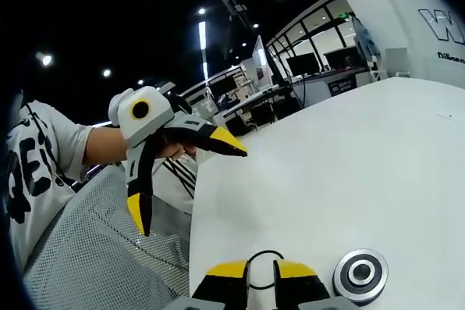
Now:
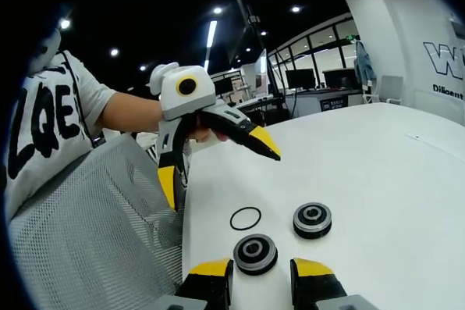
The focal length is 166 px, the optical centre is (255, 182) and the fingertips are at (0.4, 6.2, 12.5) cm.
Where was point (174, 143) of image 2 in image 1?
[140, 168]
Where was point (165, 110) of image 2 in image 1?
[128, 138]
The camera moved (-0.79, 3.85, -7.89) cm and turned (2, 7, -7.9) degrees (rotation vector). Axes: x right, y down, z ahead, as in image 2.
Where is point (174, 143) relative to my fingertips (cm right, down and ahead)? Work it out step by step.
Same point in image 1: (140, 168)
Lens distortion: too large to triangulate
Estimated depth ≈ 18.2 cm
Right of the camera ≈ -10.0 cm
Down from the camera ≈ -4.8 cm
From the fingertips = (right, down, depth) − fingertips = (-10.0, -4.8, 18.2) − (0.4, 6.2, 12.5) = (-10.4, -11.0, 5.7) cm
Between the fingers? no
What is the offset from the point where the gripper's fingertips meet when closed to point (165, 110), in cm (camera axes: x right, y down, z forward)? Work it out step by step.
Same point in image 1: (128, 138)
Lens distortion: too large to triangulate
Estimated depth ≈ 17.8 cm
Right of the camera ≈ -11.8 cm
Down from the camera ≈ -9.4 cm
From the fingertips = (right, down, depth) − fingertips = (-11.8, -9.4, 17.8) − (0.4, 6.2, 12.5) = (-12.2, -15.6, 5.3) cm
Between the fingers? no
